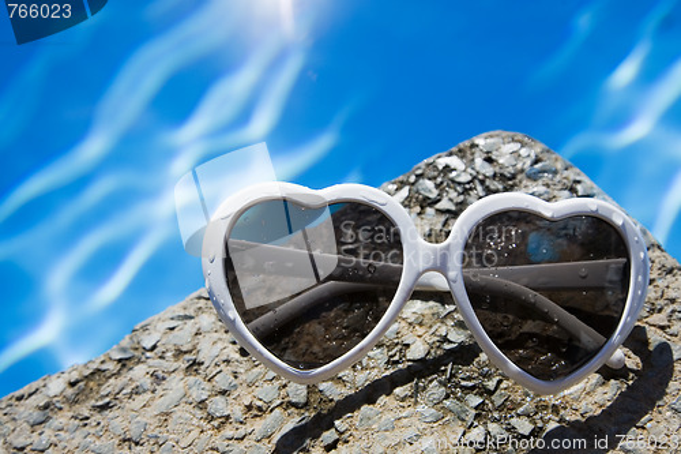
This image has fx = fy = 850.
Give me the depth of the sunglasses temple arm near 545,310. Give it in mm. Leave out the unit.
273
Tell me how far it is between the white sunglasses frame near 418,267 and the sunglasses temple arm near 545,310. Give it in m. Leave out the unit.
0.043
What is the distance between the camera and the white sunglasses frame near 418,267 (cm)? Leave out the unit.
27.7
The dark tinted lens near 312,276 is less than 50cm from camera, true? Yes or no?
Yes.
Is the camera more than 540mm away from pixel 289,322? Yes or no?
No.
